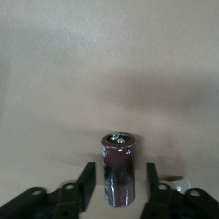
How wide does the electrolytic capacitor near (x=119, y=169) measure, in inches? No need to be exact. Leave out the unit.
1

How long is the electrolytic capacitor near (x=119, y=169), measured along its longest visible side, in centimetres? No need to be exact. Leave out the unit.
7

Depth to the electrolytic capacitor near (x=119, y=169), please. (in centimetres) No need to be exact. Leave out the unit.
15

